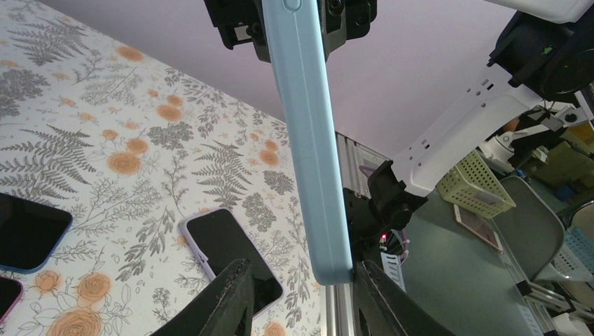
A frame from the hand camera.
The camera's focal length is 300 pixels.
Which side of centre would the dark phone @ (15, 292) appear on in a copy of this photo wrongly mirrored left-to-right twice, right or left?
left
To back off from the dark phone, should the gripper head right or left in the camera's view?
right
